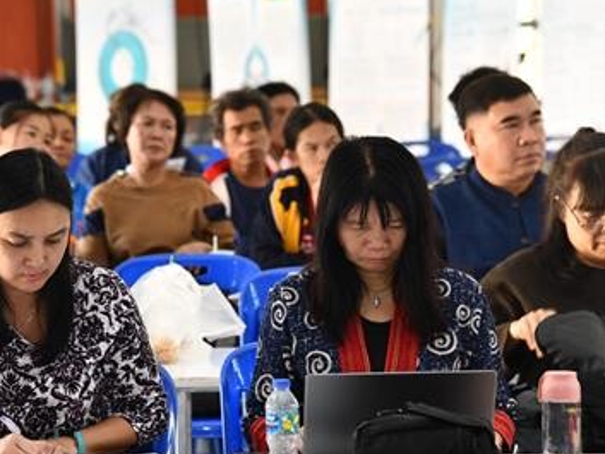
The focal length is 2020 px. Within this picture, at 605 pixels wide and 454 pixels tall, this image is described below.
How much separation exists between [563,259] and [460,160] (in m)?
6.41

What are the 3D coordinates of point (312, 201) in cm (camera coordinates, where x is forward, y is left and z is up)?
(709, -4, 9)

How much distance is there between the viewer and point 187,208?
7.55 metres

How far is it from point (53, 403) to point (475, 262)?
2224 millimetres

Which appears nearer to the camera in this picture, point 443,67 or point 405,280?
point 405,280

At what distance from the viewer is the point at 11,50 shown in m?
18.6

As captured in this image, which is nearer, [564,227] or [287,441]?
[287,441]

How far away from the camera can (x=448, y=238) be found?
604 centimetres

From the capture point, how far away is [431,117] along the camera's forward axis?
1444 cm

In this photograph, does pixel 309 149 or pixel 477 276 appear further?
pixel 309 149

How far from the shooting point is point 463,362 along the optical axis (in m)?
4.17

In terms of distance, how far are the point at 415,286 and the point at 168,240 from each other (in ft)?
11.0

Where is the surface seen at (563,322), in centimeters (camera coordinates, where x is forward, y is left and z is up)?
(453, -58, -21)

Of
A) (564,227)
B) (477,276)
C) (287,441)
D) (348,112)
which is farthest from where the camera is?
(348,112)

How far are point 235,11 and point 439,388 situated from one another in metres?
8.79

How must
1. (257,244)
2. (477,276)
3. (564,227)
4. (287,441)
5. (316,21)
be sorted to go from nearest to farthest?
1. (287,441)
2. (564,227)
3. (477,276)
4. (257,244)
5. (316,21)

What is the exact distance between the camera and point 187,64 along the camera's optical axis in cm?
1667

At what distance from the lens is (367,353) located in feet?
13.7

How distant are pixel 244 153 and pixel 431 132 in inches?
223

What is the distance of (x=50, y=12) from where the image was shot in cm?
1862

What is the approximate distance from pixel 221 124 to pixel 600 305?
3.86 meters

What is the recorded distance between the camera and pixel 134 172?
7.60 m

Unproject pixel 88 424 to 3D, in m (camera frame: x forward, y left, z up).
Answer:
(4.12, 0.44, -0.40)
